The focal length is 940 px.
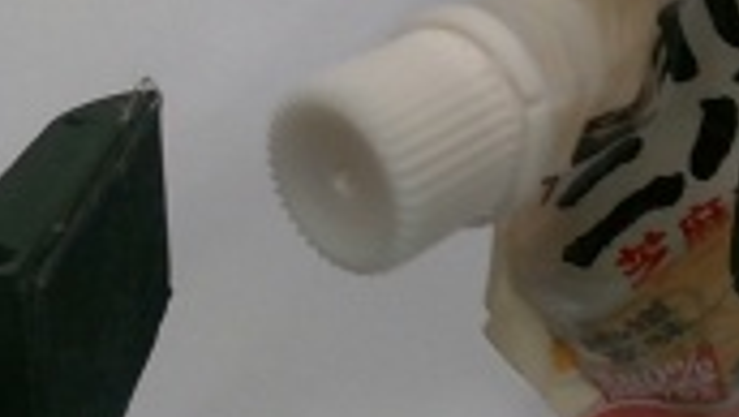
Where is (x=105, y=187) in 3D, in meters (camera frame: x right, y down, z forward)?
(-0.023, -0.002, 0.082)

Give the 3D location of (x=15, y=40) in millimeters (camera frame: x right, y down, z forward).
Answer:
(-119, -57, 307)

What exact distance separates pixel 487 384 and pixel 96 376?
15.7cm

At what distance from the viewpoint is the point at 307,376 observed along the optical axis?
23.4 cm

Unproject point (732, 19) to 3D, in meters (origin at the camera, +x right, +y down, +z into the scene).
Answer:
(0.045, -0.023, 0.113)

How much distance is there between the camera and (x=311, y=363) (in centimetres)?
23.5

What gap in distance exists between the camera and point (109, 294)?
0.085 metres

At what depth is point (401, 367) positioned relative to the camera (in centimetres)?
23.3

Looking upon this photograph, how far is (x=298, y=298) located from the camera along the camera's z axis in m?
0.246

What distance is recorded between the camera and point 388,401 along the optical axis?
0.229 m

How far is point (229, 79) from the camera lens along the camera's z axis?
11.46 inches

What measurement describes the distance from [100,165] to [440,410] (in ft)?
0.515

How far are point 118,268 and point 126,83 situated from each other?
21.9 cm

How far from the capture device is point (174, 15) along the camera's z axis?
1.017 ft

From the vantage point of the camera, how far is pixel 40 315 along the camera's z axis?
7.0 cm
